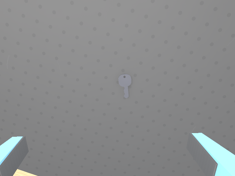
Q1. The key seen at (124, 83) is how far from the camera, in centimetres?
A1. About 28.4 cm.

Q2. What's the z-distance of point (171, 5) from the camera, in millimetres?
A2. About 249 mm.

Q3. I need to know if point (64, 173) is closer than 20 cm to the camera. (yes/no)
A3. No.

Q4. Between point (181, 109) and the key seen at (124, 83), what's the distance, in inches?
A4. About 4.7 in.

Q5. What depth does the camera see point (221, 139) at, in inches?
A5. About 12.8 in.

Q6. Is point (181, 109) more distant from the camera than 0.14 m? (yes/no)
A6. Yes.

